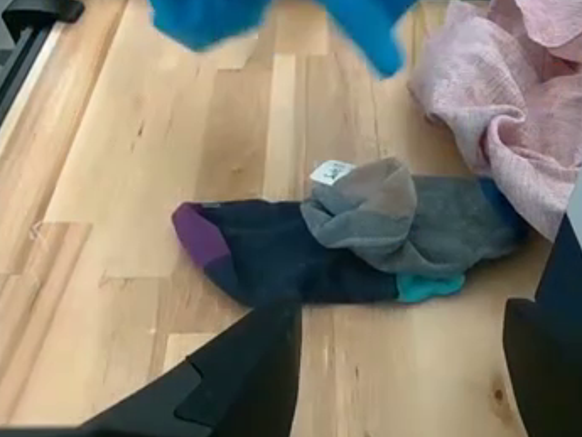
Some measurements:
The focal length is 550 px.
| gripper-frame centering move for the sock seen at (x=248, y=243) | 72 millimetres left, 67 millimetres down |
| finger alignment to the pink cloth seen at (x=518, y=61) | 109 millimetres right, 27 millimetres up |
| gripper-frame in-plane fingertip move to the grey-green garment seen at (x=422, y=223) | 27 millimetres right, 53 millimetres down |
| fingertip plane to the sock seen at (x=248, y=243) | 196 millimetres |
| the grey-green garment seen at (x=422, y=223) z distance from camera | 309 millimetres |
